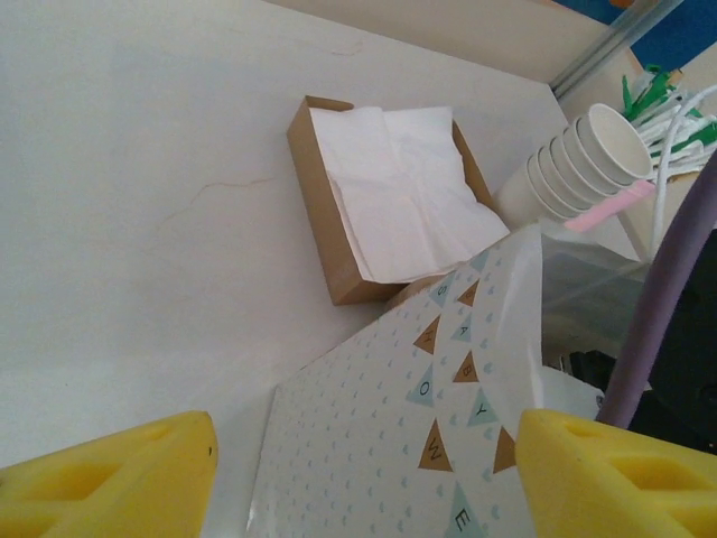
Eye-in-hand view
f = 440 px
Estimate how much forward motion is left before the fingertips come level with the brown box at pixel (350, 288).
27.2 cm
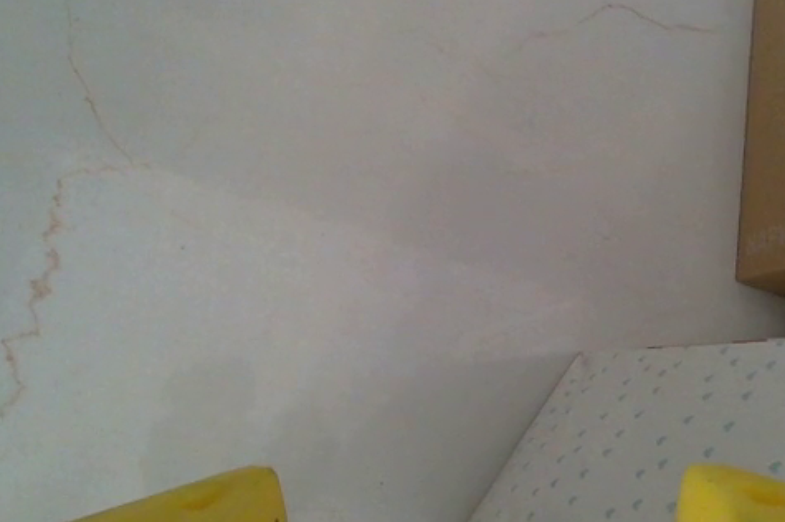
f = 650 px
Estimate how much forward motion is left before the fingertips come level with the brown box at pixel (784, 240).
22.1 cm
